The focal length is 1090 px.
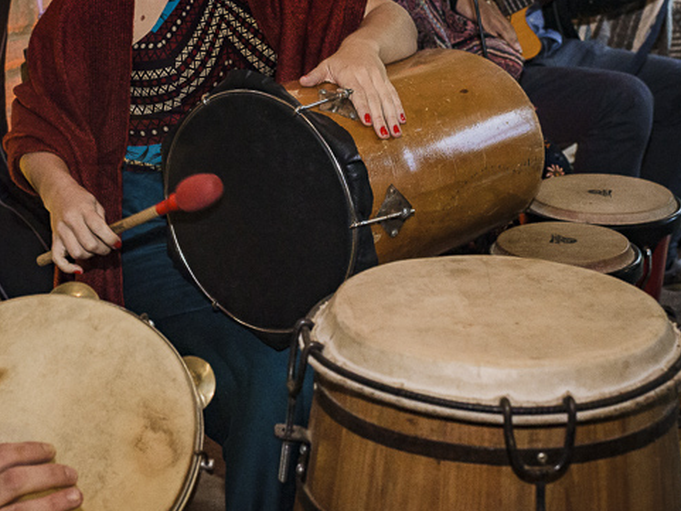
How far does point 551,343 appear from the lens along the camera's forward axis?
4.62 ft

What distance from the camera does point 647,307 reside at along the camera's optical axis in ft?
5.05

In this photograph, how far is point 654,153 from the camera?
13.1 feet

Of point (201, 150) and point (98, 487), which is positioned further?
point (201, 150)

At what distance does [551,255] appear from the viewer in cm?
247

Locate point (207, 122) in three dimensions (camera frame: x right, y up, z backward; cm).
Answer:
(-24, 24, -193)

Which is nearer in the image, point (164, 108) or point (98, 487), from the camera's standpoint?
point (98, 487)

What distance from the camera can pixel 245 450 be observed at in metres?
1.98

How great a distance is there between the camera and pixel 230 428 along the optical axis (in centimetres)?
203

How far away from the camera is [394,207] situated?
1.82 m

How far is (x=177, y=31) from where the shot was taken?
2275 millimetres

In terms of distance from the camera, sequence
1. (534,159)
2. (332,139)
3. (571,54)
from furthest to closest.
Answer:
(571,54) → (534,159) → (332,139)

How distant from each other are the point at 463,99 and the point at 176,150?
0.54 meters

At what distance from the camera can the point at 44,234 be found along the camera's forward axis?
7.83 ft

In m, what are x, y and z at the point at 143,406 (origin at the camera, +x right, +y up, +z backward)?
(-0.26, -0.20, -1.46)

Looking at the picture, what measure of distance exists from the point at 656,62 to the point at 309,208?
2.58 meters

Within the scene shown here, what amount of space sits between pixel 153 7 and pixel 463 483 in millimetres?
1338

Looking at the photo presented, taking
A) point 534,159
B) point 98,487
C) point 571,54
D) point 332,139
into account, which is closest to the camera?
point 98,487

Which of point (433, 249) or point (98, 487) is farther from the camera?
point (433, 249)

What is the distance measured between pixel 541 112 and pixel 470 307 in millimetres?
2369

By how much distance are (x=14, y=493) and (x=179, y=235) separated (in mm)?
934

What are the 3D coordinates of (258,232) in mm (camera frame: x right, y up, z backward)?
(-143, 39, -1893)

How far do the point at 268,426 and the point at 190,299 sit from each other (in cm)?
31
